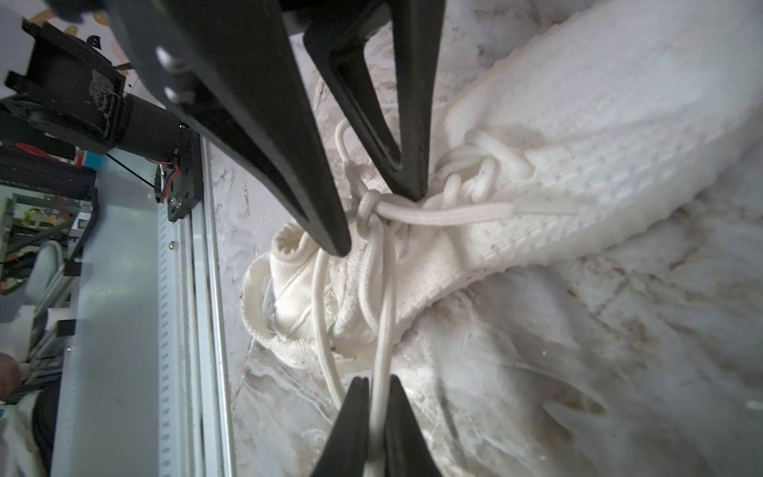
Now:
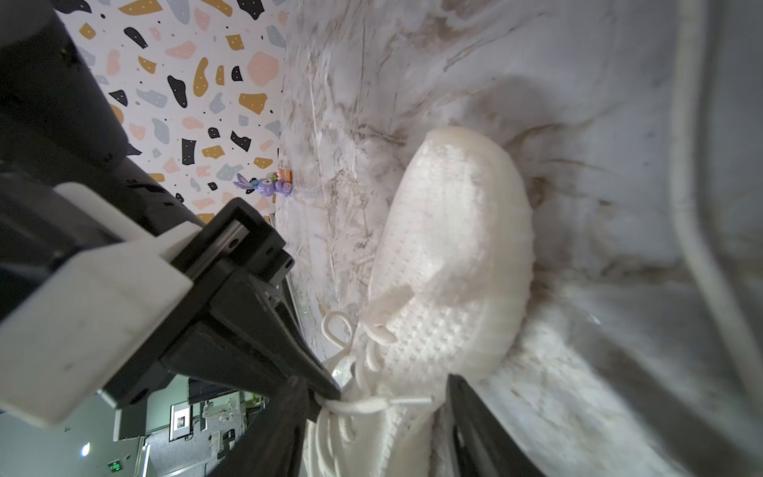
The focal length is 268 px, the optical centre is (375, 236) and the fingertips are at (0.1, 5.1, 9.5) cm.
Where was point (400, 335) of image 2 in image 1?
[547, 171]
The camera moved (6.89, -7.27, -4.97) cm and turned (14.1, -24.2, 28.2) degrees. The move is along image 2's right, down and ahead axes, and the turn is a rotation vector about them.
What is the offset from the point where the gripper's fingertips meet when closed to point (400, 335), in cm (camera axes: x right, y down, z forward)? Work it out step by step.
Same point in image 1: (547, 171)
Lens distortion: small
Without the rotation = (547, 171) rotated by (-14.1, 24.2, -28.2) degrees = (682, 92)
Shift in x = 682 - 400 = 282 px
Pixels from centre = 682 - 375 = 307 px
Depth = (focal length * move right - pixels from centre * move ahead) / shift = (268 * 6.89 - 307 * (-4.97)) / 282 = (1846.52 - (-1525.79)) / 282 = 3372.31 / 282 = 12.0 cm
Right of the camera ~ 1.1 cm
Down from the camera ~ 4.1 cm
Offset = (right, down, depth) - fingertips = (1.1, 4.1, 12.0) - (0.1, 5.1, 9.5) = (1.0, -1.0, 2.5) cm
If I closed now, would that point be between the fingertips? no
